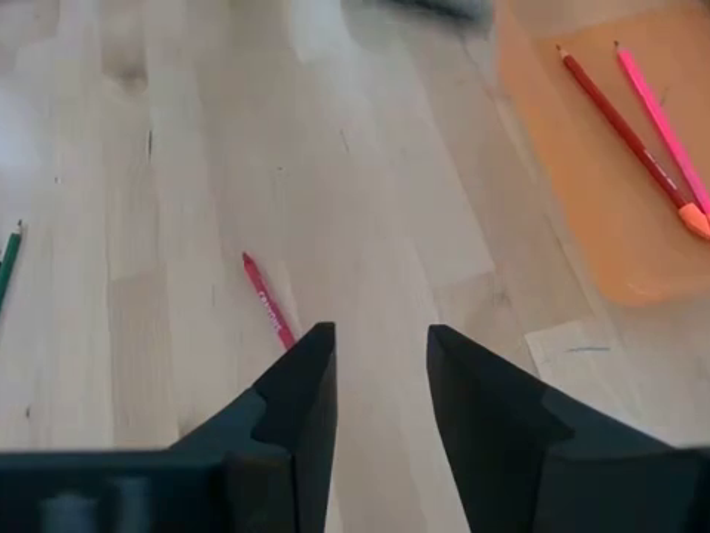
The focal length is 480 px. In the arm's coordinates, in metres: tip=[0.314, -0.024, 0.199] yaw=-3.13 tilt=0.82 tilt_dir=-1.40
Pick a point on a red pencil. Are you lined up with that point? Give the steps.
Red pencil: at (691, 215)
Where the gripper would land, going straight down: (412, 438)
Error right in the picture ≈ 0.192 m
Error up in the picture ≈ 0.135 m
Picture right, in the arm's axes = (cos(yaw), sin(yaw)) = (cos(-3.13), sin(-3.13)) = (-1.000, -0.012)
Picture up, in the arm's axes = (-sin(yaw), cos(yaw)) = (0.012, -1.000)
Move = error right * picture right + error up * picture up = 0.192 * (-1.000, -0.012) + 0.135 * (0.012, -1.000) = (-0.190, -0.137) m
Target = tip + move = (0.314, -0.024) + (-0.190, -0.137) = (0.124, -0.161) m
Length of the move = sqrt((-0.190)^2 + (-0.137)^2) = 0.234 m
Lined up (within 0.02 m)? 0.234 >= 0.02, so no
